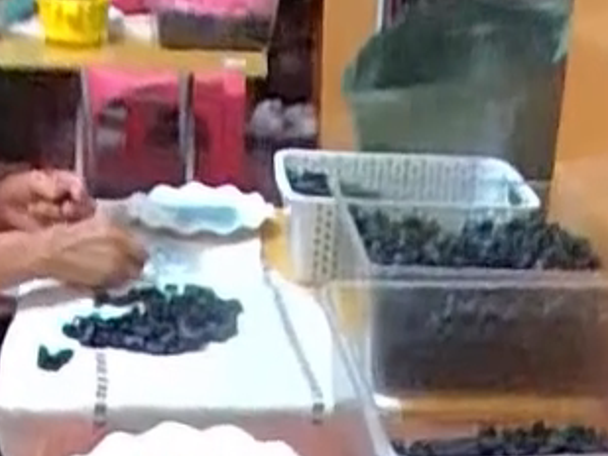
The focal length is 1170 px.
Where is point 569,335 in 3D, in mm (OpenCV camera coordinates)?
(279, 112, 1206)

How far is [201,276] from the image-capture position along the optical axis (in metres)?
1.436

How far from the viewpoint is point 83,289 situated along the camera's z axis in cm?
139.7

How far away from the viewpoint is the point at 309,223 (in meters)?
1.520

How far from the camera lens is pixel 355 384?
1.293 metres

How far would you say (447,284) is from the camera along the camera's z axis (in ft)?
3.699

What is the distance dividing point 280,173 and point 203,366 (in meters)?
0.360

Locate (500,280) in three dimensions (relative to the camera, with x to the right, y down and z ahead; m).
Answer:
(0.188, 0.049, 1.103)

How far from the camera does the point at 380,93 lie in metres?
2.162

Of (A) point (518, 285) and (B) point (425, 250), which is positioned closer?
(A) point (518, 285)

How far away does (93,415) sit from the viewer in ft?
3.723

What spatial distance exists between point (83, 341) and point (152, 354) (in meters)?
0.089

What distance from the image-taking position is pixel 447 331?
1.223m

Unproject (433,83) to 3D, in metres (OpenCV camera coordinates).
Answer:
(0.234, -0.259, 2.113)

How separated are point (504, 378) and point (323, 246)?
1.177ft

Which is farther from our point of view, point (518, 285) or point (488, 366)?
point (488, 366)

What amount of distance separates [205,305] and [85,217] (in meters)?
0.174

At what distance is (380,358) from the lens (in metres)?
1.326

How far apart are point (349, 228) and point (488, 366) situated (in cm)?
30.6

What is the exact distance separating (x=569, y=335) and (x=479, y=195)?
1.082 ft
